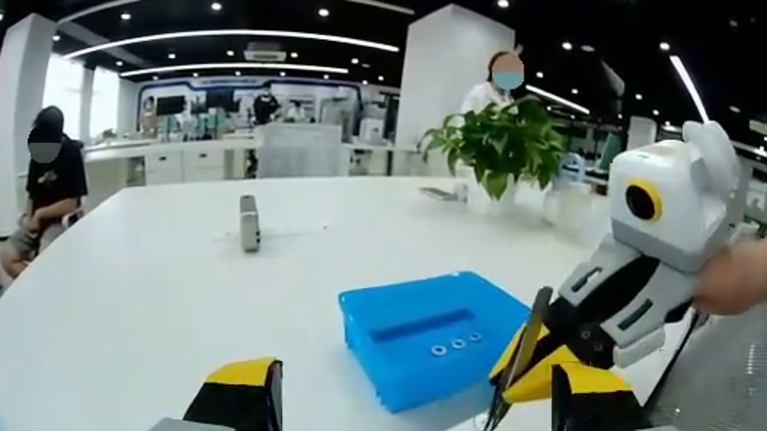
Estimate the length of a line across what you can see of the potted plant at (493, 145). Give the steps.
Real size ≈ 25.0 cm
Edge pixels: (484, 109), (508, 201)
Size in pixels = √((508 - 484)² + (201 - 109)²) = 95 px
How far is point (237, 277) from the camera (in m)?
0.372
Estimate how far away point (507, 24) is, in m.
3.151
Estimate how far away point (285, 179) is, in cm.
101.9
